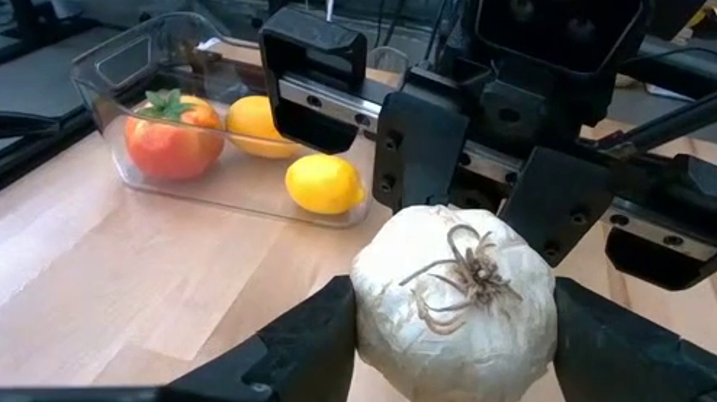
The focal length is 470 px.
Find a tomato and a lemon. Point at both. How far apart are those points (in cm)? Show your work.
Tomato: pixel (171, 137), depth ≈ 38.6 cm
Lemon: pixel (322, 183), depth ≈ 39.0 cm
Difference across the image ≈ 13.1 cm
Depth difference = 39.0 - 38.6 = 0.4 cm
Total distance = √(difference across the image² + depth difference²) = √(13.1² + 0.4²) = 13.1 cm
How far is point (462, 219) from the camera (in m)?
0.102
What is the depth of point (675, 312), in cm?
38.3
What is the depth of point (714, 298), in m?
0.402
